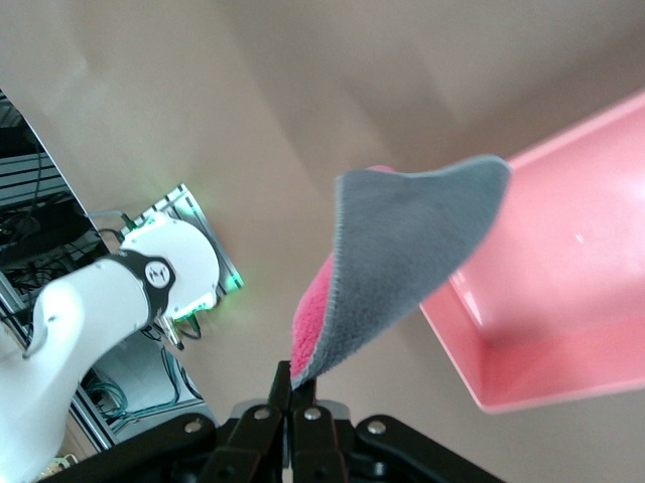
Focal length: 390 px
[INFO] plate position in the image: not visible
[INFO] greater camera distance (pixel (235, 370), the bin at (585, 252)): pixel (235, 370)
[INFO] pixel of the cloth: (403, 252)
[INFO] pixel (363, 166) range from camera: 20 in
